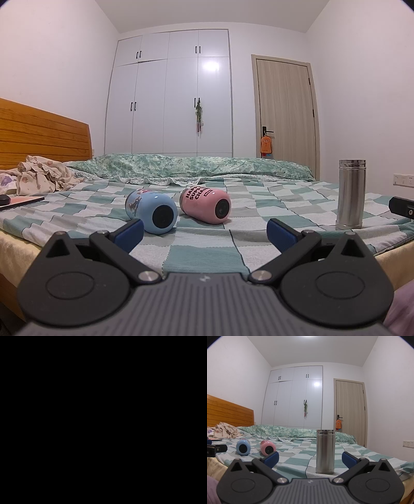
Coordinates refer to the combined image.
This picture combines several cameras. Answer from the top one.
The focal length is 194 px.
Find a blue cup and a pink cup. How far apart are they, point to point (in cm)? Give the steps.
Blue cup: at (152, 211), depth ≈ 34.1 cm
Pink cup: at (206, 206), depth ≈ 41.8 cm
Offset across the image ≈ 9.9 cm
Depth offset = 41.8 − 34.1 = 7.7 cm
Distance = √(offset across the image² + depth offset²) = √(9.9² + 7.7²) = 12.5 cm
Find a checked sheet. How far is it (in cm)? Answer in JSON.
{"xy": [202, 256], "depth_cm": 25.4}
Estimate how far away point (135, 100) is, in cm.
237.9
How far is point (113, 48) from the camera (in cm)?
228.5
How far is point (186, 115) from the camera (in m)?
2.365
